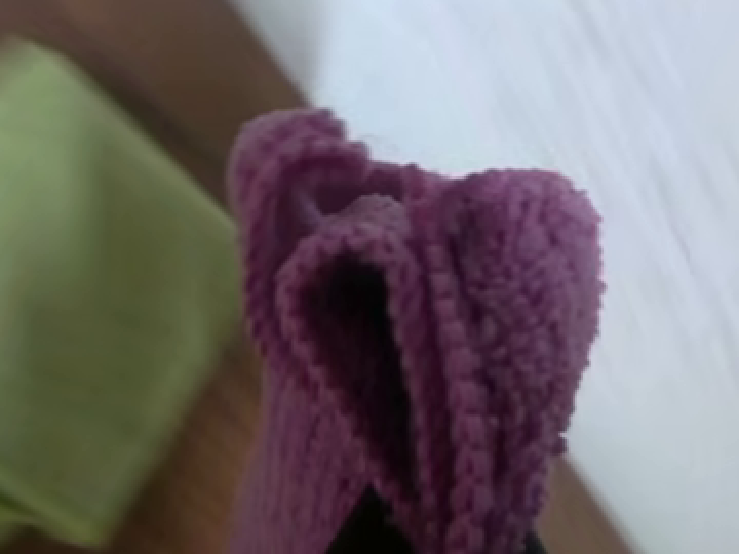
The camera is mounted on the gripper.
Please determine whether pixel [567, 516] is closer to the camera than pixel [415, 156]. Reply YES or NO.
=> NO
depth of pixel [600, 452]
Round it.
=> Depth: 52 cm.
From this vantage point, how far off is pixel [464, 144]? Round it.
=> 36 cm or so.
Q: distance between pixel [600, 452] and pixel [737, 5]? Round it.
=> Around 36 cm, point to point.
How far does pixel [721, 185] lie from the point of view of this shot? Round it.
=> Somewhere near 31 cm.
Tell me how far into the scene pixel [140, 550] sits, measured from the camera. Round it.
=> Estimated at 28 cm.
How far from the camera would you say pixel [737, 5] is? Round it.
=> About 26 cm from the camera.
